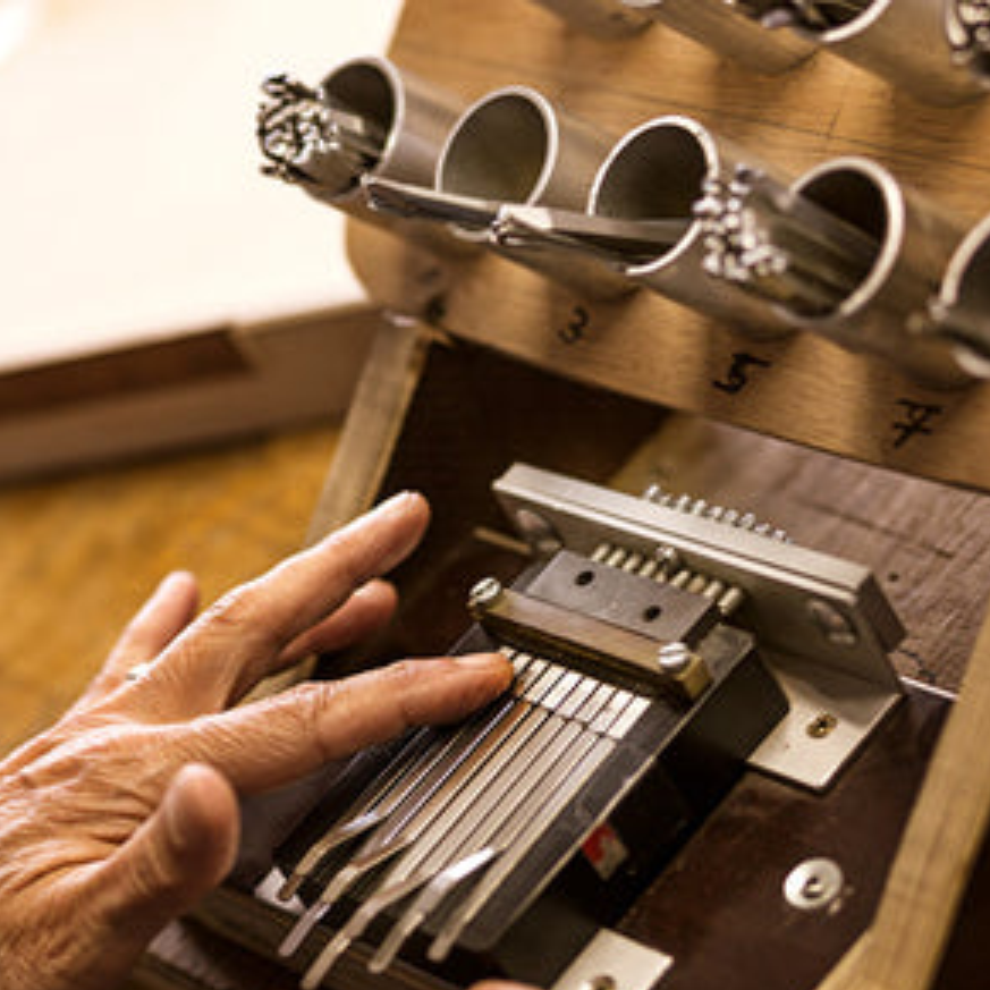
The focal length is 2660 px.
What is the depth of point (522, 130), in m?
0.704
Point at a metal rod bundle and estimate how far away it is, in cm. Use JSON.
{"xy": [780, 243], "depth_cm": 60.9}
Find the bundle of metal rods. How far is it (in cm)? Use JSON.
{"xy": [532, 222], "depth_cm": 65.2}
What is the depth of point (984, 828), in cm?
61.9
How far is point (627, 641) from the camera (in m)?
0.675
